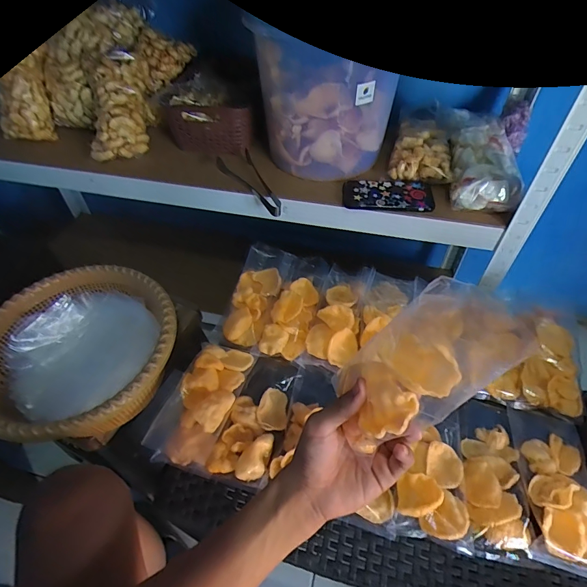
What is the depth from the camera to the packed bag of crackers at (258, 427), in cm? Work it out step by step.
Edge pixels: (294, 365), (240, 482)
Physical size parallel to the image plane ~ 18.9 cm
Size in pixels = sqrt((294 - 240)**2 + (482 - 365)**2) = 129 px
Focal length ~ 380 px
Depth = focal length * physical size / size in pixels = 380 * 18.9 / 129 = 55.7 cm
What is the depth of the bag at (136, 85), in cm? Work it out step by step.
Edge pixels: (159, 32), (94, 160)
Physical size parallel to the image plane ~ 28.4 cm
Size in pixels = sqrt((159 - 94)**2 + (160 - 32)**2) = 144 px
Depth = focal length * physical size / size in pixels = 380 * 28.4 / 144 = 74.9 cm
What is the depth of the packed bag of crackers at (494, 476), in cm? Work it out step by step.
Edge pixels: (477, 400), (503, 551)
Physical size parallel to the image plane ~ 20.3 cm
Size in pixels = sqrt((503 - 477)**2 + (551 - 400)**2) = 153 px
Depth = focal length * physical size / size in pixels = 380 * 20.3 / 153 = 50.4 cm
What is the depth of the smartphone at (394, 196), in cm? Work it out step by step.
Edge pixels: (342, 193), (433, 198)
Physical size parallel to the image plane ~ 15.6 cm
Size in pixels = sqrt((433 - 342)**2 + (198 - 193)**2) = 91 px
Depth = focal length * physical size / size in pixels = 380 * 15.6 / 91 = 65.1 cm
